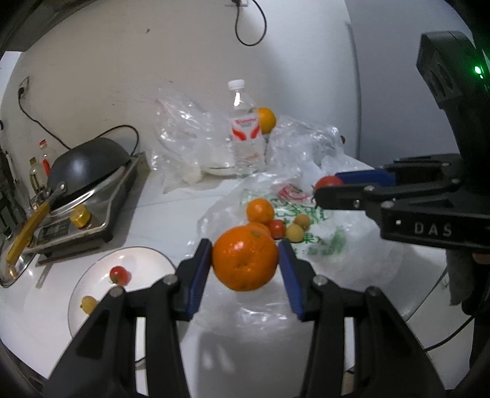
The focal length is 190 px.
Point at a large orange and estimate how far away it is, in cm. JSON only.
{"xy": [245, 262], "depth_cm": 10.3}
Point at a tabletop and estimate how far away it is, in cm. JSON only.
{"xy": [159, 211], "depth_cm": 37.4}
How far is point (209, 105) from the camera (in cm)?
59.8
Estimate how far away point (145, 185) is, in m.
0.511
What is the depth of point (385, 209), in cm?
6.7
